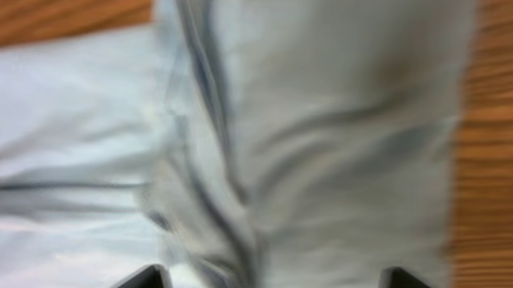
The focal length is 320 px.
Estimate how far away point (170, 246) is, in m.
0.204
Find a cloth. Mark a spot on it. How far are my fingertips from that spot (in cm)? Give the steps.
Where the fingertips would meet: at (273, 283), depth ≈ 9.5 cm
Cloth: at (298, 194), depth ≈ 17.3 cm
Ahead = object depth − fingertip depth = 17.3 − 9.5 = 7.8 cm
Right of the fingertips ≈ 1.3 cm
Down from the fingertips ≈ -1.9 cm
Total distance = √(ahead² + right² + down²) = √(7.8² + 1.3² + (-1.9)²) = 8.1 cm
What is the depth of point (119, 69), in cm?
16.8
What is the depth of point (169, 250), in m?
0.206
